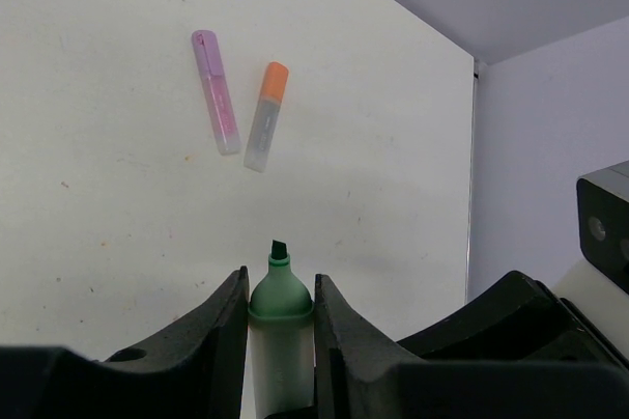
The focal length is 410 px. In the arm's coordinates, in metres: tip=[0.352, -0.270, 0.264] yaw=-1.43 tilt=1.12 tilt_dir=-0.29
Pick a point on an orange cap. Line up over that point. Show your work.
Orange cap: pixel (275, 80)
Where the gripper would land: (283, 282)
Error right in the picture ≈ 0.156 m
Error up in the picture ≈ 0.201 m
Picture right, in the arm's axes = (cos(yaw), sin(yaw)) = (cos(-1.43), sin(-1.43)) = (0.140, -0.990)
Picture up, in the arm's axes = (-sin(yaw), cos(yaw)) = (0.990, 0.140)
Move = error right · picture right + error up · picture up = 0.156 · (0.140, -0.990) + 0.201 · (0.990, 0.140) = (0.221, -0.126) m
New position = tip + move = (0.352, -0.270) + (0.221, -0.126) = (0.573, -0.396) m
Length of the move = √(0.221² + (-0.126)²) = 0.254 m
Already lined up (within 0.02 m)? 0.254 ≥ 0.02, so no
